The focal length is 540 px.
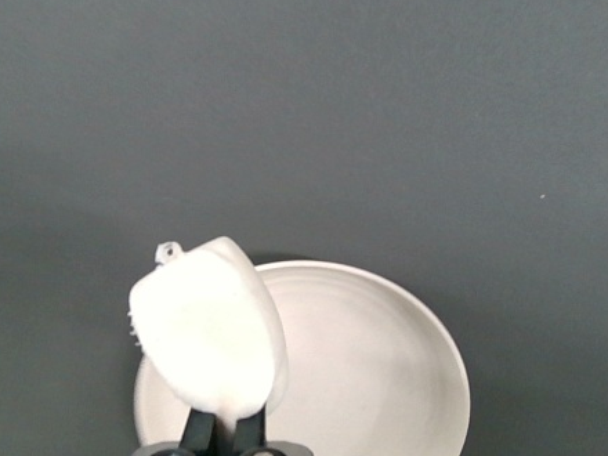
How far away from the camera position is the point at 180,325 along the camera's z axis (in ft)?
0.52

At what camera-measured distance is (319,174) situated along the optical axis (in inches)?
11.95

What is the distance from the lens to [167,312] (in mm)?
158

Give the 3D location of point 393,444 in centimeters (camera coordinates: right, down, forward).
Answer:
(5.6, 13.8, 34.1)

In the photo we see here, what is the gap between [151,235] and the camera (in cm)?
31.1

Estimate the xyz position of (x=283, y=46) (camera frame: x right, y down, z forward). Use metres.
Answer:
(-0.011, -0.096, 0.285)

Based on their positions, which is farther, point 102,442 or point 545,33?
point 102,442

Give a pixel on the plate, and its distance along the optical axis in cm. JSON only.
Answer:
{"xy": [372, 376], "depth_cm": 33.1}

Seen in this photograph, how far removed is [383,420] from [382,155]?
0.17 meters

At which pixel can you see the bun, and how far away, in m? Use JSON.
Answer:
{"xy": [209, 339], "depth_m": 0.156}

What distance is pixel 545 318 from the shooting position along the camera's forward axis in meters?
0.33

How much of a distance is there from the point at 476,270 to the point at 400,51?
13.1 cm

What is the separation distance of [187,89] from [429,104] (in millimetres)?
131

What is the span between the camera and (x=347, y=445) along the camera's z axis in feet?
1.13

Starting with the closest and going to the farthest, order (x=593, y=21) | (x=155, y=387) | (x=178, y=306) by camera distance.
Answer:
(x=178, y=306), (x=593, y=21), (x=155, y=387)

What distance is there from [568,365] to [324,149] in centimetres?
20.0

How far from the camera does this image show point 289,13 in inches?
11.08

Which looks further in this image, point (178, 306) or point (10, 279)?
point (10, 279)

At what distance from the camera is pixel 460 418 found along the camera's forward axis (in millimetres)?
318
